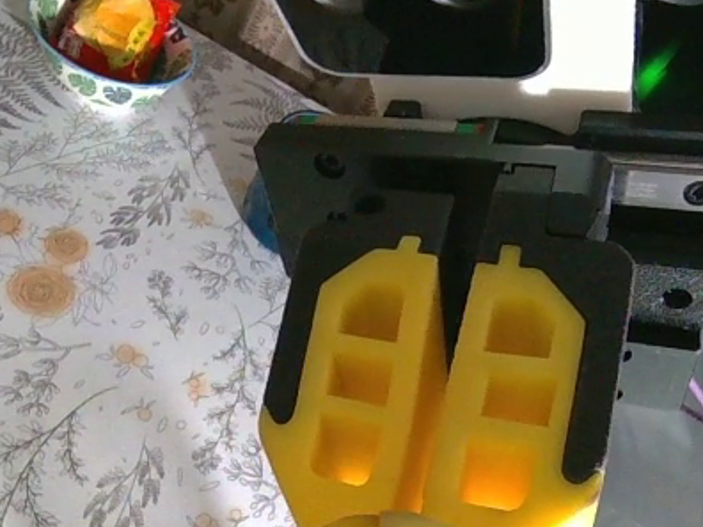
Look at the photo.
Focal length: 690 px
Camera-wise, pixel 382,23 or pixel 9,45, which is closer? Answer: pixel 382,23
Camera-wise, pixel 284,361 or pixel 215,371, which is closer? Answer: pixel 284,361
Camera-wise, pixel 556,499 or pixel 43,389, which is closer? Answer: pixel 556,499
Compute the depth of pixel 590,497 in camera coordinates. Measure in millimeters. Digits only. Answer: 96
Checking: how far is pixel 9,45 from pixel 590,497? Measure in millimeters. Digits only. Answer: 582
